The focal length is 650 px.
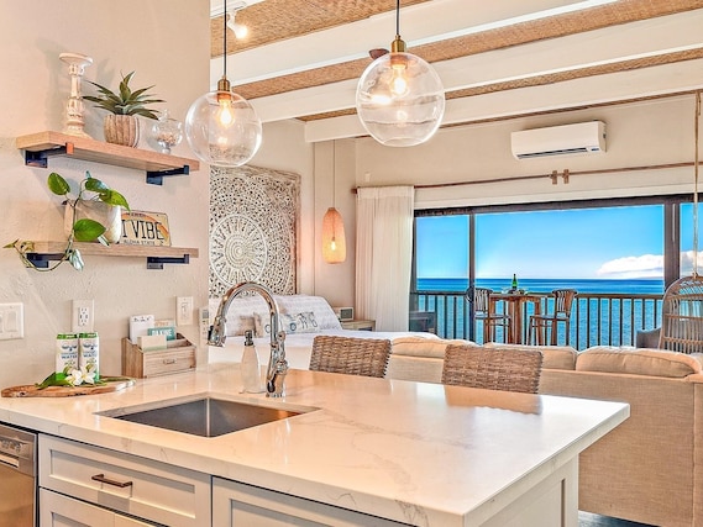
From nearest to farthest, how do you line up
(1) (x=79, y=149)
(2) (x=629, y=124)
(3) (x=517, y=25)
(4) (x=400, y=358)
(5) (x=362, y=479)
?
1. (5) (x=362, y=479)
2. (1) (x=79, y=149)
3. (4) (x=400, y=358)
4. (3) (x=517, y=25)
5. (2) (x=629, y=124)

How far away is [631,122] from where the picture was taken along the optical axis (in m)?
6.16

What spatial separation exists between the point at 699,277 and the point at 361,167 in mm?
3986

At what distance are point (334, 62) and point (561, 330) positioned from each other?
448 cm

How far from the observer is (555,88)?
218 inches

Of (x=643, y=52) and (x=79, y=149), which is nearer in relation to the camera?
(x=79, y=149)

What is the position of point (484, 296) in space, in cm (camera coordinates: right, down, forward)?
(137, 34, 667)

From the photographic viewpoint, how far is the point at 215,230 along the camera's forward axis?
242 inches

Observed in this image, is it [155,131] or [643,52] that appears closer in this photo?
[155,131]

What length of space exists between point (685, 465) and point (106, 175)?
9.16 feet

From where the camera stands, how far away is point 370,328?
7.37 metres

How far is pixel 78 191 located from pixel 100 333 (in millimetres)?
524

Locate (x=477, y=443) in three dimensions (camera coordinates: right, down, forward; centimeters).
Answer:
(28, 41, 146)

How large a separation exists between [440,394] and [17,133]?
64.4 inches

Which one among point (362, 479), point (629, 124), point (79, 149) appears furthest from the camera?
point (629, 124)

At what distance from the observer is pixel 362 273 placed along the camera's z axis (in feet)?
25.1

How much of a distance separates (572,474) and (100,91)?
1.99 m

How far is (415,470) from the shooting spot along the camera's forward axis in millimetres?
1256

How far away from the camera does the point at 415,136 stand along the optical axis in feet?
7.77

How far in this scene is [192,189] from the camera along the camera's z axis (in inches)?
109

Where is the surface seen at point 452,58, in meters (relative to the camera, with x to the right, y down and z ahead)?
(0.77, -1.56, 4.93)

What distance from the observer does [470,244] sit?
24.2 feet
